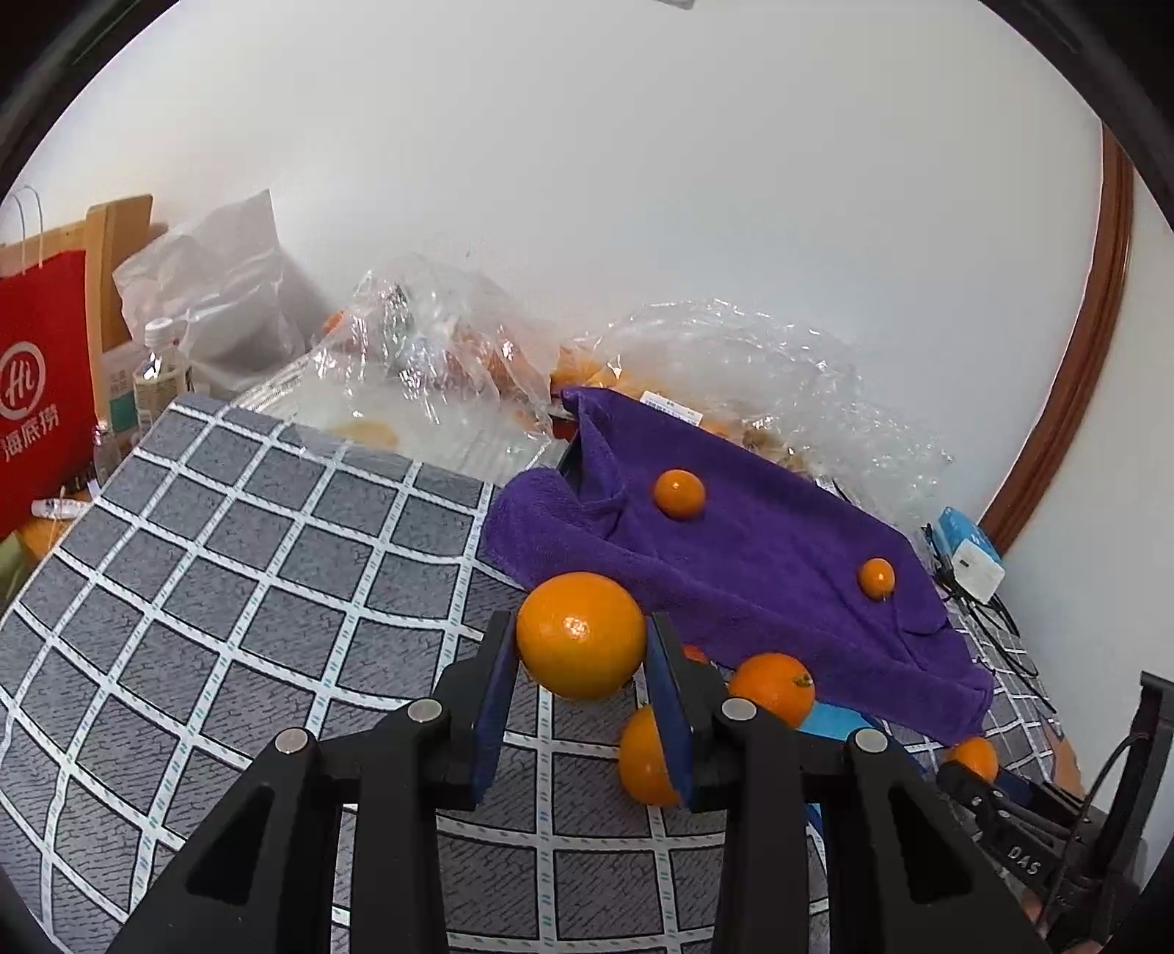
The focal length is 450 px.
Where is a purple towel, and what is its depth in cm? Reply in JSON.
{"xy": [760, 574], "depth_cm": 27.9}
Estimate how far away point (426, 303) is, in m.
0.30
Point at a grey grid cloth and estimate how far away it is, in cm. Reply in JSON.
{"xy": [250, 584], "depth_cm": 15.0}
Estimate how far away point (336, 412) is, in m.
0.24
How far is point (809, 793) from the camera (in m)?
0.06
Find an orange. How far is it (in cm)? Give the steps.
Location: (580, 627)
Endpoints: (516, 636), (645, 636)
Size in the image = 645 - 516 = 129 px
Actual size ≈ 3.2 cm
Depth = focal length · actual size / size in the image = 450 · 3.2 / 129 = 11.2 cm
